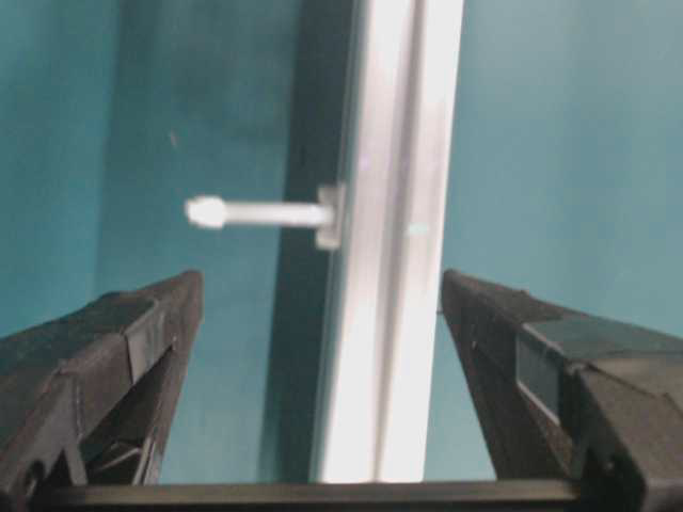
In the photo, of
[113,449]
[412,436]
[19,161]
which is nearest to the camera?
[113,449]

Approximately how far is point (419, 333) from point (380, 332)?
0.01m

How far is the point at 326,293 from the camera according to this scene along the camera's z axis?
0.885 feet

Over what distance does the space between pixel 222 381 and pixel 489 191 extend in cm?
13.1

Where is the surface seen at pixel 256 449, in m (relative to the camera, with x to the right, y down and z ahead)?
(-0.028, 0.078, 0.266)

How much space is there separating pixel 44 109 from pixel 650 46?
9.68 inches

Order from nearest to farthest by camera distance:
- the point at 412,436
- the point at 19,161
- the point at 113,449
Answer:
the point at 113,449
the point at 412,436
the point at 19,161

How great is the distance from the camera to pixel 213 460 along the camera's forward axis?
0.870 feet

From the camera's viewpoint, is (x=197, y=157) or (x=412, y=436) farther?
(x=197, y=157)

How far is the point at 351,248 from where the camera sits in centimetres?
21.2

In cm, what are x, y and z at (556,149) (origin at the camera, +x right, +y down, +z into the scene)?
(9.2, -4.1, 27.5)

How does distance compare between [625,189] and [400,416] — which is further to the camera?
[625,189]

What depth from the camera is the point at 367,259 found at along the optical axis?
0.21m

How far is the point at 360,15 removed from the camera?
0.22 m

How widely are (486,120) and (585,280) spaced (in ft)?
0.25

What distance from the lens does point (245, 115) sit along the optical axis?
27.2 centimetres

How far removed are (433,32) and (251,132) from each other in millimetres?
89

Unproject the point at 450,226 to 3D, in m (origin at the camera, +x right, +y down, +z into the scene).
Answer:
(0.049, -0.010, 0.274)

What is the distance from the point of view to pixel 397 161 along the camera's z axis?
0.21m

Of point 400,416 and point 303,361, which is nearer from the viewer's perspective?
point 400,416

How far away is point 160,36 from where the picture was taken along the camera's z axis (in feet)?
0.89

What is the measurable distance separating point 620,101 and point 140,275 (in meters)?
0.21

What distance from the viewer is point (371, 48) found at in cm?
21.5
